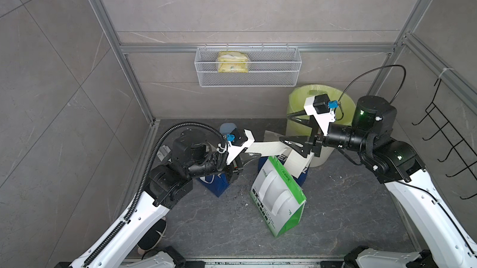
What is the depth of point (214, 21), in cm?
86.3
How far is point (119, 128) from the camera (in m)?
0.964
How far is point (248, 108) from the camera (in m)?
1.191
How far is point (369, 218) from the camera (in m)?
0.879
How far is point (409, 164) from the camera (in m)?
0.416
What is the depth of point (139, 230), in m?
0.416
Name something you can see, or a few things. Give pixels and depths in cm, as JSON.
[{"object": "green white paper bag", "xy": [280, 200], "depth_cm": 68.5}, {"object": "white wire mesh basket", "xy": [263, 69], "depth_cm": 90.2}, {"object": "yellow wet wipes pack", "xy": [228, 62], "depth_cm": 88.7}, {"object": "black wire hook rack", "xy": [474, 167], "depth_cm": 65.3}]
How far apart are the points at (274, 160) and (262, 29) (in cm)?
54.1
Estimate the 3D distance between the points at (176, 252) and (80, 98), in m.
0.610
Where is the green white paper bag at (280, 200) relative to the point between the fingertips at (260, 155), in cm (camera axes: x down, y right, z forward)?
15.2, 7.2, 10.0
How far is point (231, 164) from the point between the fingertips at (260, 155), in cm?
10.6
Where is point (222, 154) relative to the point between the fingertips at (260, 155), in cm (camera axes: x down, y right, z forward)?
-0.7, -9.6, -6.0
